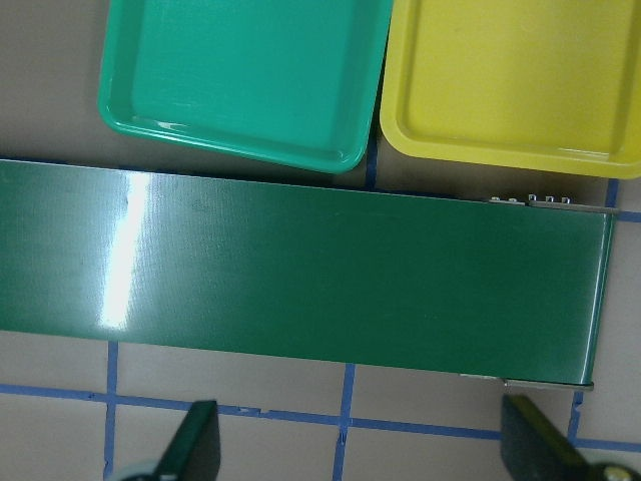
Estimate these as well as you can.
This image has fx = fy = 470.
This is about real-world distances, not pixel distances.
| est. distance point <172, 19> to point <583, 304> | 17.7 inches |
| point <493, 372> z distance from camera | 15.9 inches |
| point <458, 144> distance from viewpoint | 16.7 inches |
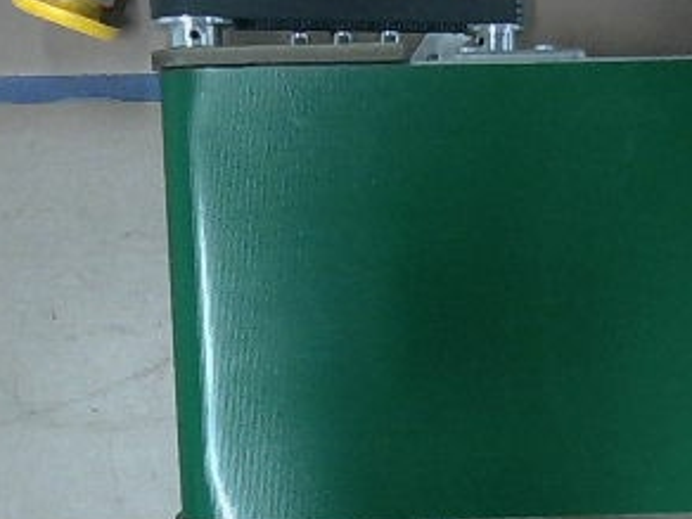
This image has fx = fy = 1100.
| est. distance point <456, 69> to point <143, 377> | 6.9 inches |
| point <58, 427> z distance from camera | 17.0 inches |
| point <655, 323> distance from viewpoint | 14.0 inches |
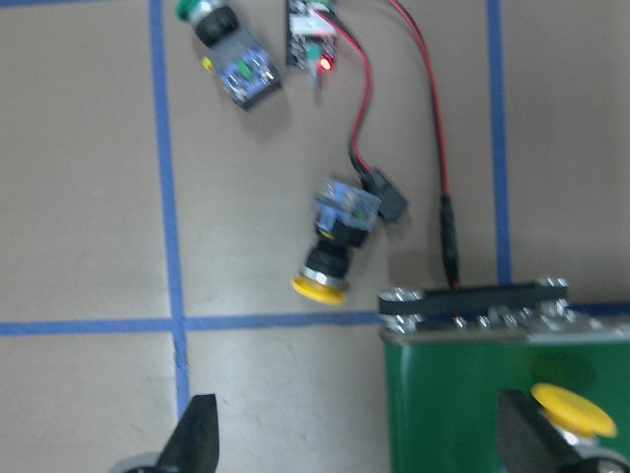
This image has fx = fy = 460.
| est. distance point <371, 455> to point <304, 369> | 3.2 inches |
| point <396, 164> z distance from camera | 12.9 inches |
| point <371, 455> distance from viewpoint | 13.2 inches |
